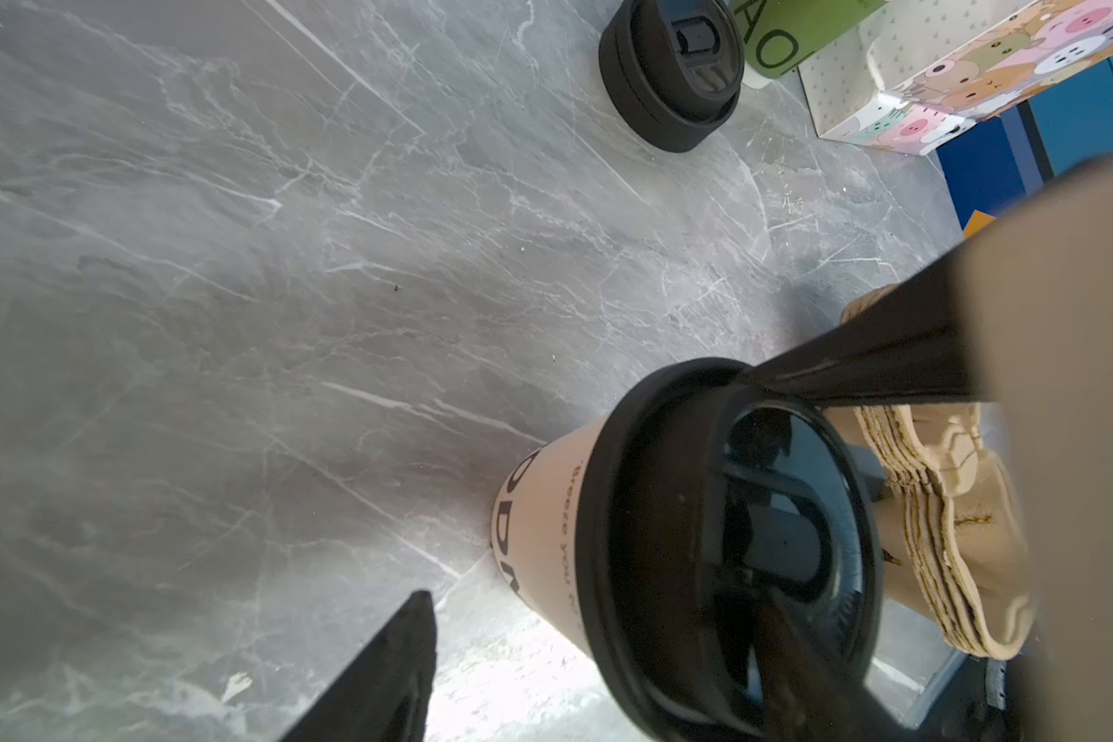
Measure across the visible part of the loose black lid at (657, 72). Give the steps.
Physical span ≈ 8.8 cm
Edge pixels: (616, 107), (729, 12)
Span in the image = sqrt((729 - 616)^2 + (107 - 12)^2) = 148 px
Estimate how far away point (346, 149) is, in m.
0.19
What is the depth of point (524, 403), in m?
0.21
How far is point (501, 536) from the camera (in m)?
0.17
